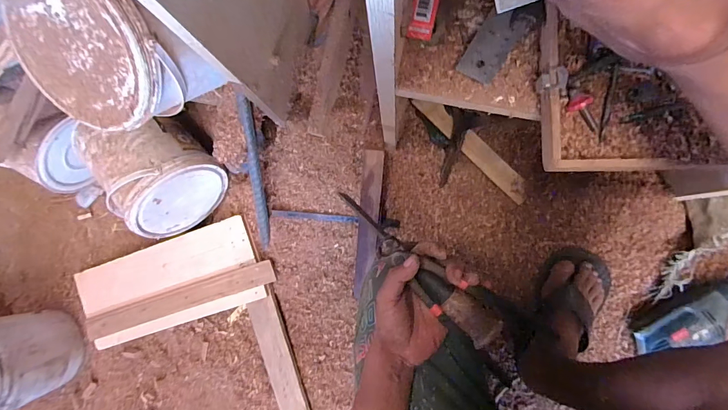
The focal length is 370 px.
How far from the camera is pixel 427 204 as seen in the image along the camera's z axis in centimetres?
69.3

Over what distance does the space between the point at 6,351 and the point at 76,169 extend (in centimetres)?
34.5

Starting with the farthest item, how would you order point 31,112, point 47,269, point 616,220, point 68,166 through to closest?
point 47,269 → point 68,166 → point 31,112 → point 616,220

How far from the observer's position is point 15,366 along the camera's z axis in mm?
649

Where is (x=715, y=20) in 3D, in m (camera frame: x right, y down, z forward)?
(0.130, -0.068, 0.137)

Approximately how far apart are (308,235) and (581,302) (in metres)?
0.476

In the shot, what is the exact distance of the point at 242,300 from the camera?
738mm

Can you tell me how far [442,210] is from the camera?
0.698 meters

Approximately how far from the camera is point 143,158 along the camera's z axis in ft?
1.985

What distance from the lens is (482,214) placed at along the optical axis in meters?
0.691

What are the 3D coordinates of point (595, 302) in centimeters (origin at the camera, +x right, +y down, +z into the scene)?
(39.2, 16.4, 62.8)

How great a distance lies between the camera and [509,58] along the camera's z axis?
35.4 centimetres

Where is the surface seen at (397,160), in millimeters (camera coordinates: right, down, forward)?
(60, -79, 655)

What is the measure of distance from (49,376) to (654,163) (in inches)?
41.14

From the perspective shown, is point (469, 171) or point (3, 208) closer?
point (469, 171)

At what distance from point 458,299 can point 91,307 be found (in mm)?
794

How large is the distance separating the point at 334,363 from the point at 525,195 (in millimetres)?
479

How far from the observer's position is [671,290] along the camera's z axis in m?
0.632

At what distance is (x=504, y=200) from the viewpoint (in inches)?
26.18

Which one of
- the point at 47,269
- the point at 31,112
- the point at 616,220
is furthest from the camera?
the point at 47,269

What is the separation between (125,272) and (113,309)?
8.3 cm

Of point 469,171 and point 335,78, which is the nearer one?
point 335,78

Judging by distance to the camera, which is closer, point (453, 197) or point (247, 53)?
point (247, 53)
